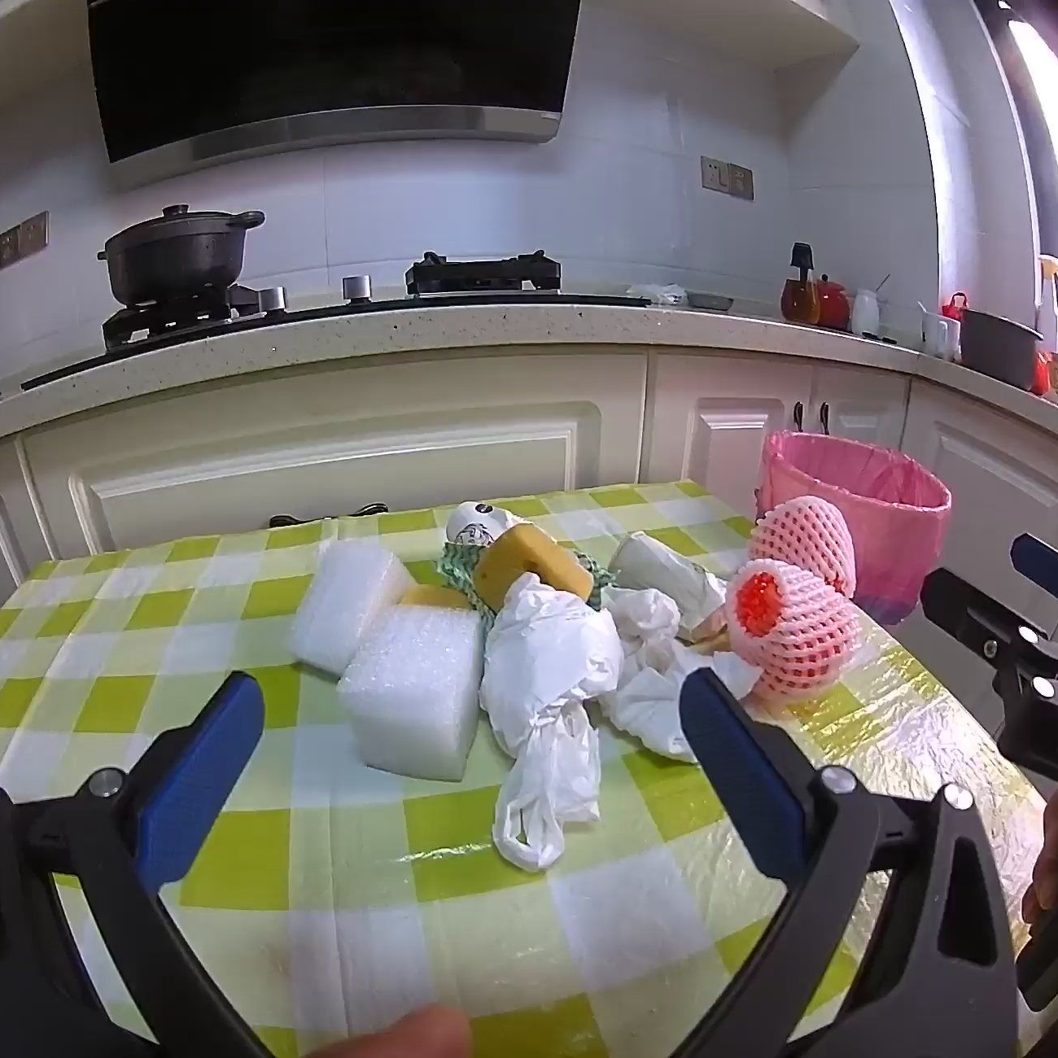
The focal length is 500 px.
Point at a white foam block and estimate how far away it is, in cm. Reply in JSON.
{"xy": [408, 692], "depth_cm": 21.1}
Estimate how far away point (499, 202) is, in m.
0.89
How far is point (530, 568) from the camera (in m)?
0.30
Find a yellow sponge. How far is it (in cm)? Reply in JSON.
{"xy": [522, 548], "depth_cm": 29.7}
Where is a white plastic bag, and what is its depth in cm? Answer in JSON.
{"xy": [553, 652], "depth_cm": 22.8}
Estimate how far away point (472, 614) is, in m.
0.26
